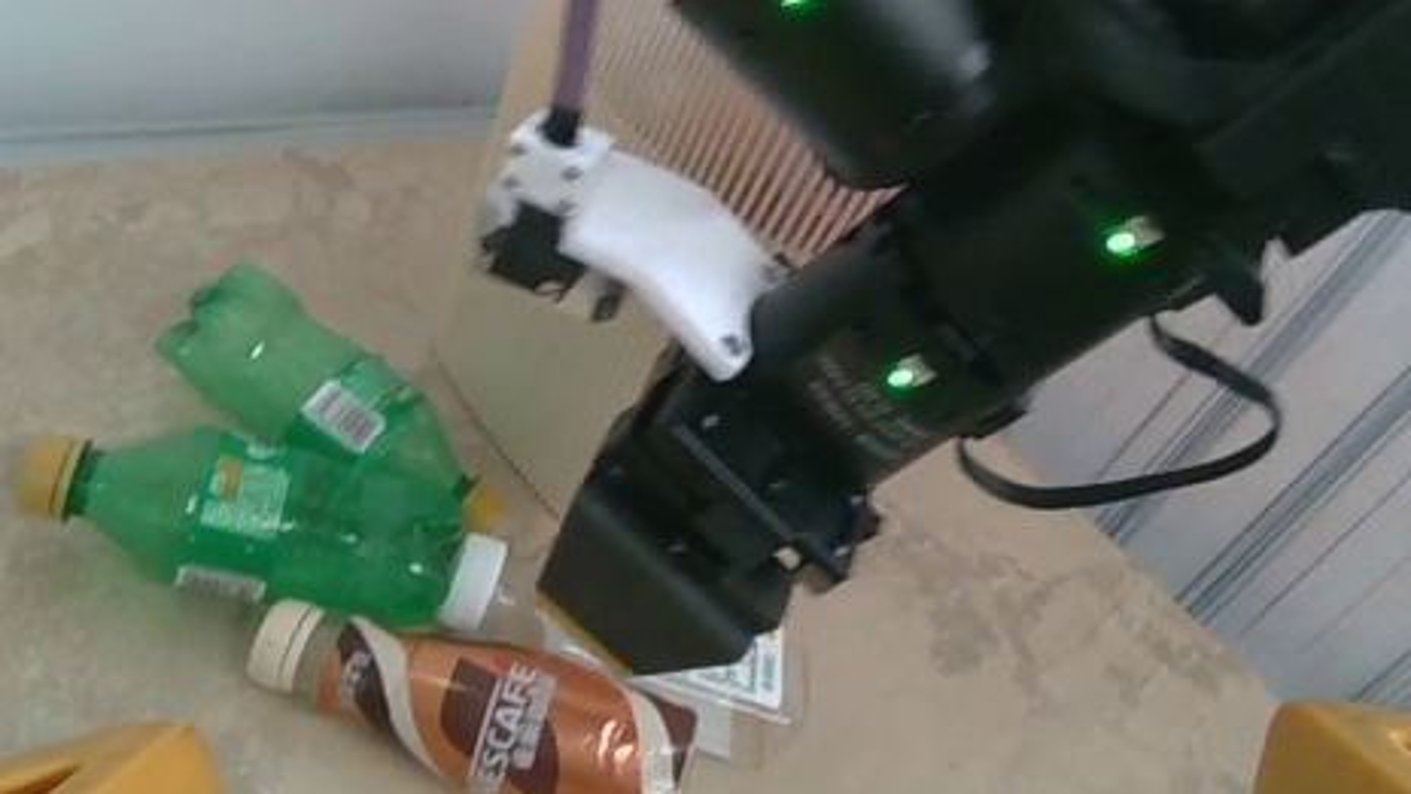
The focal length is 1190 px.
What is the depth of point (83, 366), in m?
0.52
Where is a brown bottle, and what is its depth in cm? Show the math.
Location: (518, 725)
Endpoints: (258, 640), (682, 782)
Size in pixels = √((682 − 258)² + (782 − 640)²) = 447 px
Real size ≈ 16.2 cm
Depth = focal length × real size / size in pixels = 1190 × 16.2 / 447 = 43.1 cm
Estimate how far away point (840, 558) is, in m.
0.28
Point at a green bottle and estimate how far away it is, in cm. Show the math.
Location: (232, 518)
Endpoints: (22, 470), (497, 575)
Size in pixels = √((497 − 22)² + (575 − 470)²) = 486 px
Real size ≈ 17.8 cm
Depth = focal length × real size / size in pixels = 1190 × 17.8 / 486 = 43.6 cm
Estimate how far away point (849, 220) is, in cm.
44.9
